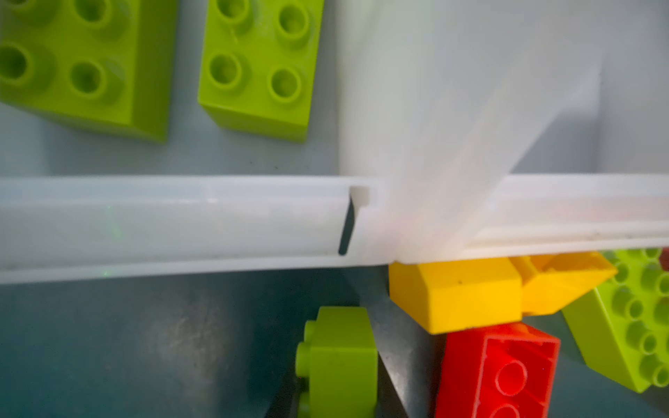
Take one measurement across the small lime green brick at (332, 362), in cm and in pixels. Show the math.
True size ≈ 2.4 cm
Edge pixels: (295, 362), (377, 362)
Size in the image = 377 − 295 = 82 px
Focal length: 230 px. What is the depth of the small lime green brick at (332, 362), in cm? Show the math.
Distance = focal length × true size ÷ size in the image = 230 × 2.4 ÷ 82 = 6.7 cm
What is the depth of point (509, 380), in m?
0.089
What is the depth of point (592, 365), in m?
0.111
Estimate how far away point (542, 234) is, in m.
0.066
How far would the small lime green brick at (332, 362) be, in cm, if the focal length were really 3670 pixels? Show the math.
Distance = focal length × true size ÷ size in the image = 3670 × 2.4 ÷ 82 = 107.4 cm
